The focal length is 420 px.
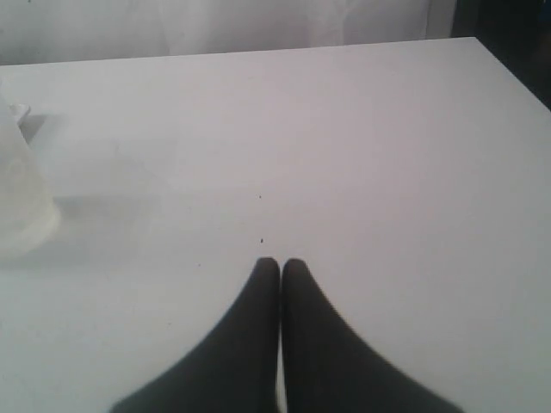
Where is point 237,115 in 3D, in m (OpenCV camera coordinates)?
(-0.042, -0.081, 0.479)

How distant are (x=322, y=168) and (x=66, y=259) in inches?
8.57

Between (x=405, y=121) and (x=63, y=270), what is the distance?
0.338m

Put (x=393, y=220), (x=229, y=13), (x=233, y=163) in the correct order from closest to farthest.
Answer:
(x=393, y=220), (x=233, y=163), (x=229, y=13)

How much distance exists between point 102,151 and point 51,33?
342mm

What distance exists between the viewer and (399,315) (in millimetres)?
250

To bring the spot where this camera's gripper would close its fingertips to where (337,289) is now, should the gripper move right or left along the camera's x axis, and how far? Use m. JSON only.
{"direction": "right", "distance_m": 0.038}

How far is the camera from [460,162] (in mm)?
369

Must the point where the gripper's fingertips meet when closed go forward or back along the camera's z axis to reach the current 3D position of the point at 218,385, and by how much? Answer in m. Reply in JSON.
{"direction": "back", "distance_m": 0.058}

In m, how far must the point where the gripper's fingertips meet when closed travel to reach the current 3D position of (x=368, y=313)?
0.149

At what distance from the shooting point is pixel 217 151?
1.379ft

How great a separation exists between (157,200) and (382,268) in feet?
0.638

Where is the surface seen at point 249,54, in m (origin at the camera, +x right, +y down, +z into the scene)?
(-0.038, -0.200, 0.640)

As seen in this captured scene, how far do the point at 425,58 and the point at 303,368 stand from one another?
0.570 m

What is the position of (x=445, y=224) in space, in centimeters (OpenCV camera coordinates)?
(12.3, 2.7, 30.8)

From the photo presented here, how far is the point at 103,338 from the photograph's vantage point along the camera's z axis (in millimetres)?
255

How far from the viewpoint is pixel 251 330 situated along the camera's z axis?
0.261ft

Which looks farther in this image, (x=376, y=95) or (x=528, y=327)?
(x=376, y=95)

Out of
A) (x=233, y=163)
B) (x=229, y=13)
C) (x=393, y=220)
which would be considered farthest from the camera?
(x=229, y=13)

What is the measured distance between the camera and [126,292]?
0.282 metres

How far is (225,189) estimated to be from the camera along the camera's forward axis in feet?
1.201

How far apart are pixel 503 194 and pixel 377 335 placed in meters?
0.169

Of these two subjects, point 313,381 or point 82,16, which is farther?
point 82,16

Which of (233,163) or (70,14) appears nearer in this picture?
(233,163)

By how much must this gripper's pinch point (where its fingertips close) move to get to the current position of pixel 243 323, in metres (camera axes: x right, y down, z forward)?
(-0.008, -0.007, -0.038)

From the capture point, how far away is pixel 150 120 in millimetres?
488

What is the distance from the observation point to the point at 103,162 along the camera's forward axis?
1.379 feet
